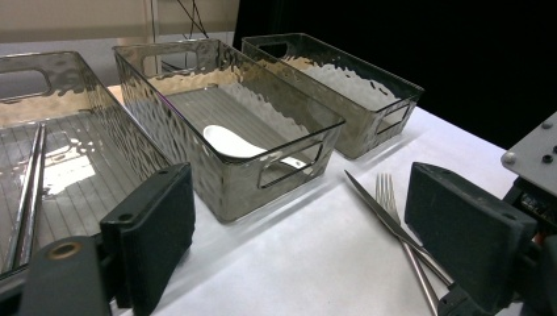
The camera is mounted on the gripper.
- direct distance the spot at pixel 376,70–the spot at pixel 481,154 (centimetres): 21.9
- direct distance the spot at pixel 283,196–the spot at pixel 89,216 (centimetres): 18.0
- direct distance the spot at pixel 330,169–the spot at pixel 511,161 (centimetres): 21.5
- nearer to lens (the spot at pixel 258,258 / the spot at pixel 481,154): spot at pixel 258,258
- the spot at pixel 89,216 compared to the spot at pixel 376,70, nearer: spot at pixel 89,216
